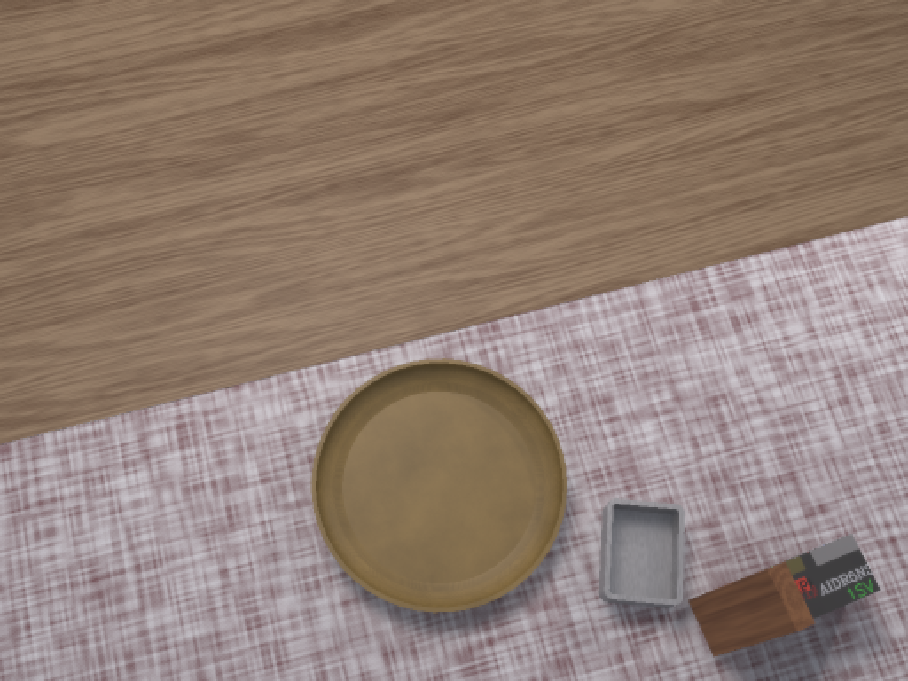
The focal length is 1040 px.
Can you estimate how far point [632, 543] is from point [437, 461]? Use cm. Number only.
19.3
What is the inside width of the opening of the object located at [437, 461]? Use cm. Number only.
22.3
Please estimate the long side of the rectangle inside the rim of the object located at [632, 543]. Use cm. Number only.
7.9
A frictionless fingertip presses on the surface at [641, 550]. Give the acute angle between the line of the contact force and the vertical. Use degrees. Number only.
0
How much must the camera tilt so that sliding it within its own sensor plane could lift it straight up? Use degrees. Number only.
71
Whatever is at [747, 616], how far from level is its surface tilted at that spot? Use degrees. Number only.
69
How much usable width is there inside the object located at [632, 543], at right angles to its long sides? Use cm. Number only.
6.0
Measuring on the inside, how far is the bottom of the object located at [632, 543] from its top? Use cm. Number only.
2.6
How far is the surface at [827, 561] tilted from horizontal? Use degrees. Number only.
0
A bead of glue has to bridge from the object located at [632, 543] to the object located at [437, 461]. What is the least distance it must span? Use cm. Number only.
3.7
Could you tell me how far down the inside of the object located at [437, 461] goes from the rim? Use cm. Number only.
2.0
